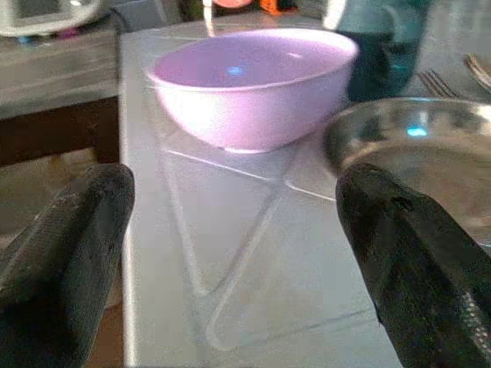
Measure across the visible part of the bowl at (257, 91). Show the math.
Actual size ≈ 11.9 cm
Opposite edges: (160, 102), (349, 81)
Apparent size = sqrt((349 - 160)^2 + (102 - 81)^2) = 190 px
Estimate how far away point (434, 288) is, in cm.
6.0
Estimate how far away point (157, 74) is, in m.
0.244
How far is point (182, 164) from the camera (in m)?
0.249
